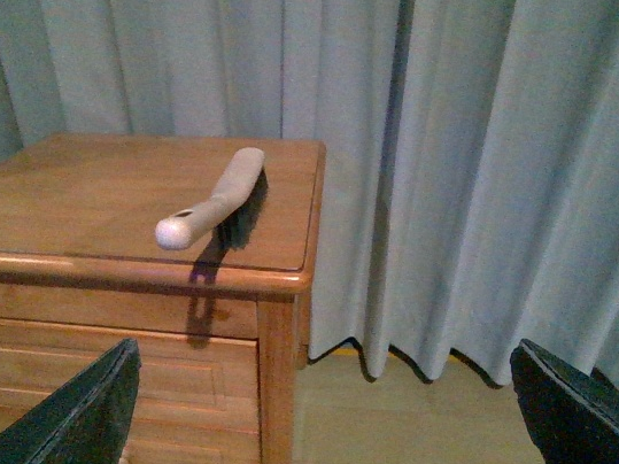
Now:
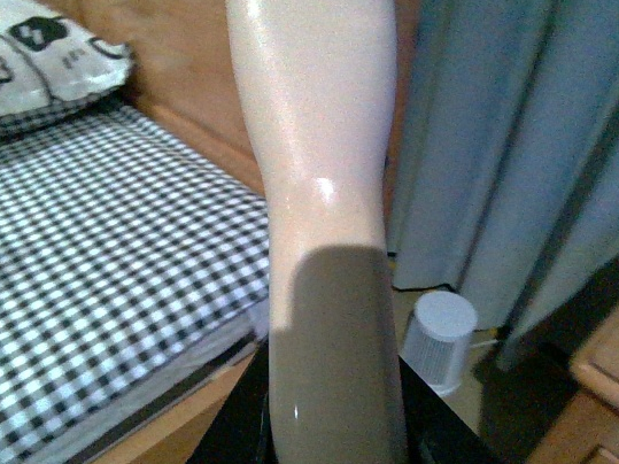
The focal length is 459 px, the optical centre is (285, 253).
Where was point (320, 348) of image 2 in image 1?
moved
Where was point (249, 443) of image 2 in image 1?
on the gripper
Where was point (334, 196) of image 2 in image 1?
moved
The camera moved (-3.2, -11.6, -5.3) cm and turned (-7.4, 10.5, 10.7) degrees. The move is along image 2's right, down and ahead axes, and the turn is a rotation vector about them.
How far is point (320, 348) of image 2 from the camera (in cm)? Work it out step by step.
In image 1: it moved, so can't triangulate
Depth by eye: about 7.4 cm
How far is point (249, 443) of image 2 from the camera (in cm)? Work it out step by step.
In image 1: it moves with the camera, so can't triangulate
Depth by eye: about 6.8 cm
